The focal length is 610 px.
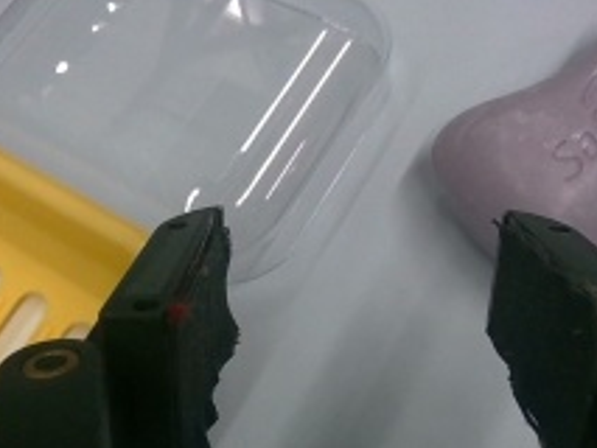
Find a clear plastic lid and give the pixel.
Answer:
(161, 82)

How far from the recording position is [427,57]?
19.5 centimetres

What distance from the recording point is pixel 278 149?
7.37 inches

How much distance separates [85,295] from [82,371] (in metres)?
0.10

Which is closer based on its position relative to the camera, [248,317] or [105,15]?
[248,317]

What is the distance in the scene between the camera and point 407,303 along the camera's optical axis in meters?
0.17

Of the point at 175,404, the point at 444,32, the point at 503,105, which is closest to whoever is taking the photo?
the point at 175,404

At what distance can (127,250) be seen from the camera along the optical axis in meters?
0.14

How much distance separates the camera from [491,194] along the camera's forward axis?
144 millimetres

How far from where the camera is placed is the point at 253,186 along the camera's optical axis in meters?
0.18

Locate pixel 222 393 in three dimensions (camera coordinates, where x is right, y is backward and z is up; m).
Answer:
(-0.020, -0.161, -0.045)

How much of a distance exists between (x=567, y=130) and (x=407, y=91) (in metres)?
0.06

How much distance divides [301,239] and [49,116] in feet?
0.31

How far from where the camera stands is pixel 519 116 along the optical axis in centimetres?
14.6

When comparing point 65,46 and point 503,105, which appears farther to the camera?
point 65,46

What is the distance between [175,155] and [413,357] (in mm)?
94

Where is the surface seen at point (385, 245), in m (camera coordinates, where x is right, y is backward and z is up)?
(0.025, -0.172, -0.006)

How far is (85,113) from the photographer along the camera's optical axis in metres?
0.20
